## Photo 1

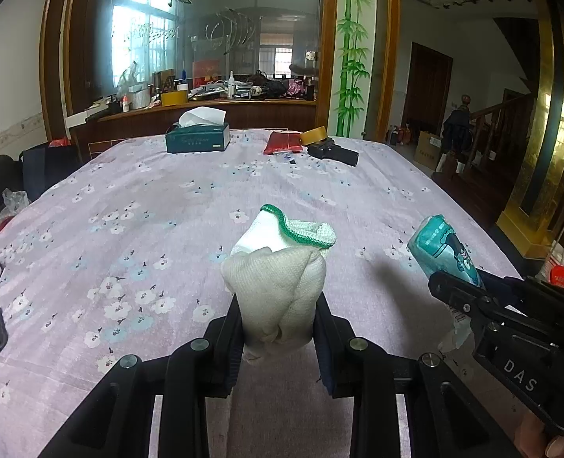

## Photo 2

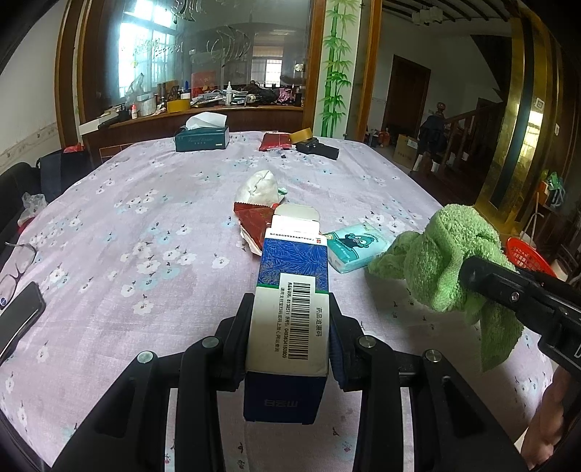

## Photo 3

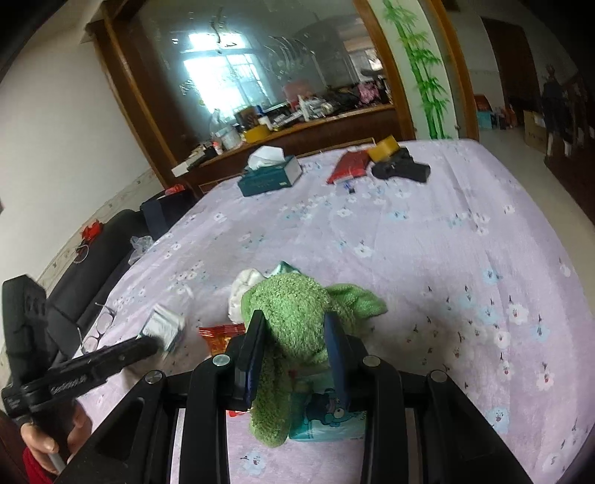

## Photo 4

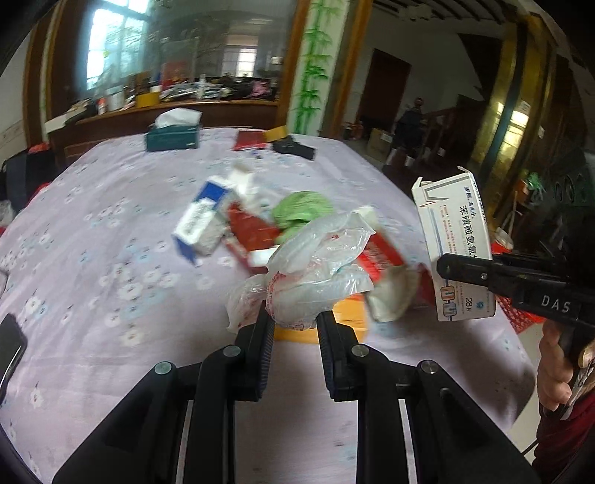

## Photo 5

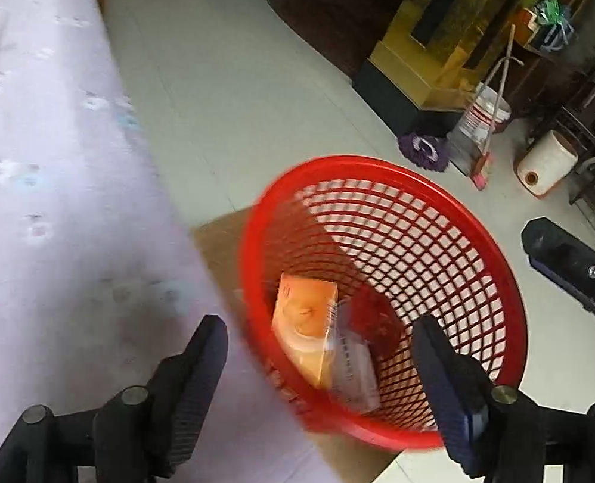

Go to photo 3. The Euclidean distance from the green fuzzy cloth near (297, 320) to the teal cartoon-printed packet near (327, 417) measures 3.2 in.
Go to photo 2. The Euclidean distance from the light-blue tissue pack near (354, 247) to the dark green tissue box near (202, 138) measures 19.7 in.
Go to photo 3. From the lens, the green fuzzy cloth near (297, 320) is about 4.5 in away.
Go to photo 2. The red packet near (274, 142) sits 22.5 in from the camera.
